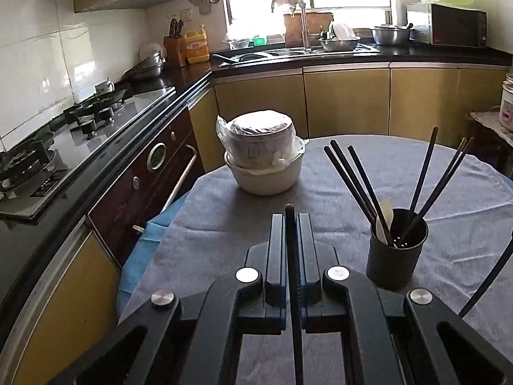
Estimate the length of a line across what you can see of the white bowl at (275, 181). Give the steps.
Physical size: about 14.7 cm
Edges: (232, 174), (299, 172)
Size in pixels = sqrt((299 - 232)^2 + (174 - 172)^2) = 67 px
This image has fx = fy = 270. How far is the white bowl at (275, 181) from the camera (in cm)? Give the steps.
Distance = focal length * physical size / size in pixels = 270 * 14.7 / 67 = 59.2 cm
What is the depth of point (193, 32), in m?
1.54
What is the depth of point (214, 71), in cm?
120.8
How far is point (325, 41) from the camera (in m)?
1.40
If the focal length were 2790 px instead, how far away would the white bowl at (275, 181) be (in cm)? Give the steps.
Distance = focal length * physical size / size in pixels = 2790 * 14.7 / 67 = 612.1 cm
